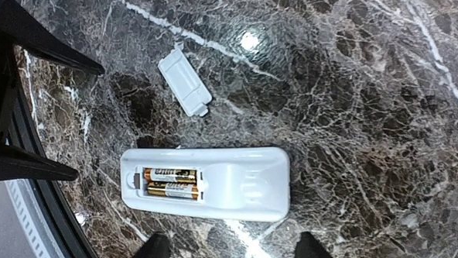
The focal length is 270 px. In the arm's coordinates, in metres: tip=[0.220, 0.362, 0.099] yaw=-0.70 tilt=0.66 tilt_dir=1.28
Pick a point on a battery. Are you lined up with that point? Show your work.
Battery: at (161, 189)
Going straight down, the gripper lands at: (266, 208)
Offset right in the picture ≈ -0.077 m
Offset up in the picture ≈ 0.009 m
Picture right, in the arm's axes = (cos(yaw), sin(yaw)) = (cos(-0.70), sin(-0.70)) = (0.765, -0.644)
Picture up, in the arm's axes = (-sin(yaw), cos(yaw)) = (0.644, 0.765)
Move = offset right × picture right + offset up × picture up = -0.077 × (0.765, -0.644) + 0.009 × (0.644, 0.765) = (-0.053, 0.056) m
New position = tip + move = (0.220, 0.362) + (-0.053, 0.056) = (0.167, 0.418) m
Distance to move = √((-0.053)² + 0.056²) = 0.077 m
Lined up (within 0.02 m)? 0.077 ≥ 0.02, so no
